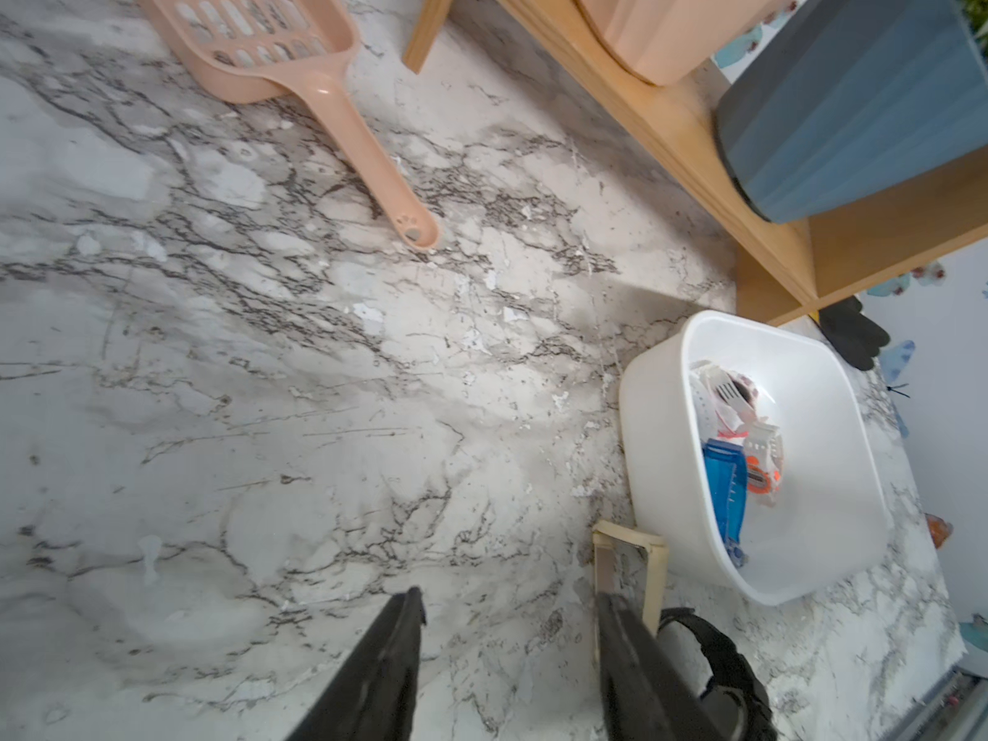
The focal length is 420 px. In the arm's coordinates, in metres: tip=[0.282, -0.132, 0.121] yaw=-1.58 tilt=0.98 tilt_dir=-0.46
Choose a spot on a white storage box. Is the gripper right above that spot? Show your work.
White storage box: at (815, 538)
Where the gripper would land: (369, 585)
Gap right in the picture: about 0.351 m
Gap up in the picture: about 0.019 m
Picture right, in the arm's axes = (cos(yaw), sin(yaw)) = (cos(-1.58), sin(-1.58)) = (-0.009, -1.000)
Picture up, in the arm's axes = (-sin(yaw), cos(yaw)) = (1.000, -0.009)
Move = gap right * picture right + gap up * picture up = 0.351 * (-0.009, -1.000) + 0.019 * (1.000, -0.009) = (0.016, -0.351) m
Goal = tip + move = (0.282, -0.132) + (0.016, -0.351) = (0.298, -0.483) m
Length of the move = sqrt(0.016^2 + (-0.351)^2) = 0.351 m
Lined up (within 0.02 m)? 0.351 >= 0.02, so no
